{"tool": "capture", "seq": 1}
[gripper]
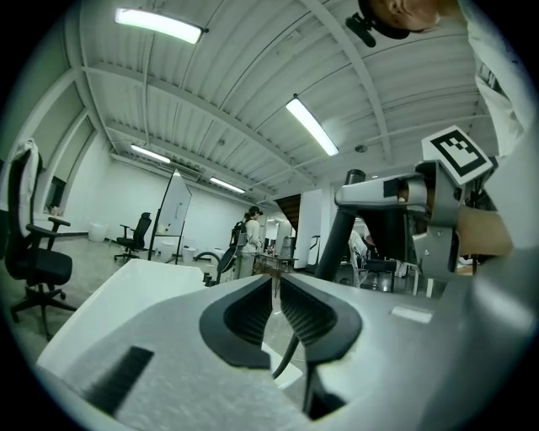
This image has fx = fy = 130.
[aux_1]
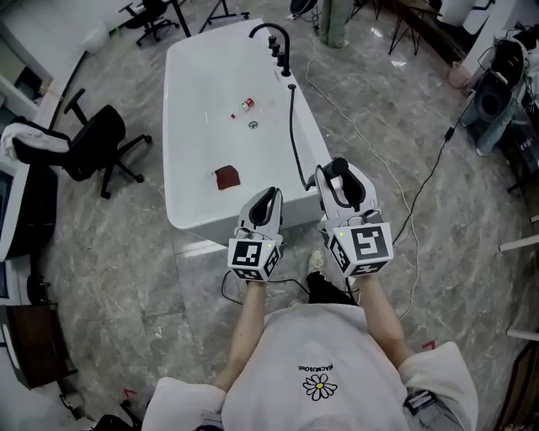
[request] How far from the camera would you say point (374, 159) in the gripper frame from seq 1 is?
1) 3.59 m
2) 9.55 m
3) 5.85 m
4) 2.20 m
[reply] 4
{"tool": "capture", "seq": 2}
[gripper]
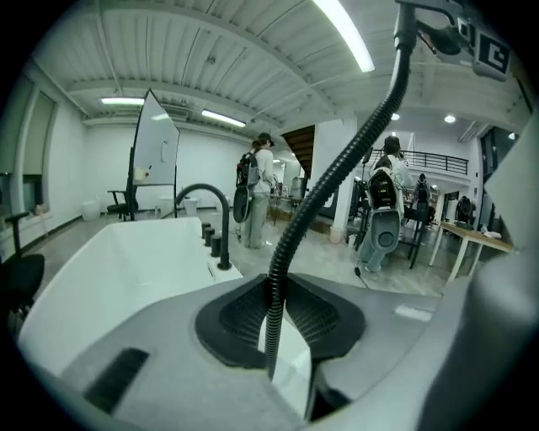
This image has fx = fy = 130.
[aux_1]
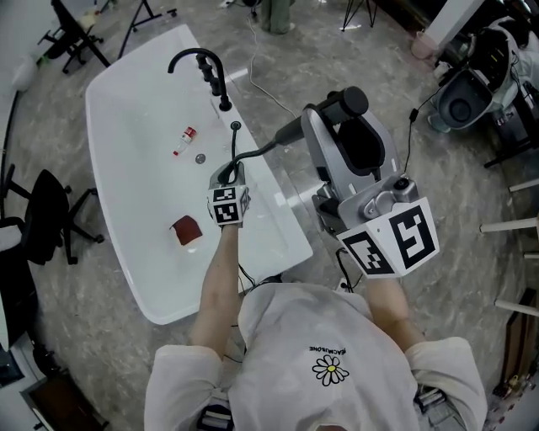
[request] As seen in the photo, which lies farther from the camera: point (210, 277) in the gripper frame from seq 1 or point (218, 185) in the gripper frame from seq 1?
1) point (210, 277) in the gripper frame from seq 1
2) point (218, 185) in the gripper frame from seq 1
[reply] 2
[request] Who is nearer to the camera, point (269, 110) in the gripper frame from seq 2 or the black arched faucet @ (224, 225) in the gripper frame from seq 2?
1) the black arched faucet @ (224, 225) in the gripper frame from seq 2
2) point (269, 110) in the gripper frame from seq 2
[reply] 1
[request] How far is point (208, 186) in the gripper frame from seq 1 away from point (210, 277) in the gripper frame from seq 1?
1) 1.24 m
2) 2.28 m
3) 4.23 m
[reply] 3
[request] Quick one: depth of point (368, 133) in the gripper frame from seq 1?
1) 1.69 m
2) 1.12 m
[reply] 1
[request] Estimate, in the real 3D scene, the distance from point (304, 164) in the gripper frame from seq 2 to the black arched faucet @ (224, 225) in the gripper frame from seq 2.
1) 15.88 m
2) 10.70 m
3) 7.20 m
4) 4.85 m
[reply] 4
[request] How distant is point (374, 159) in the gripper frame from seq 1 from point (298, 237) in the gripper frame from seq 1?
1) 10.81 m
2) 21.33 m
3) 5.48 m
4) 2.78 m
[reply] 4
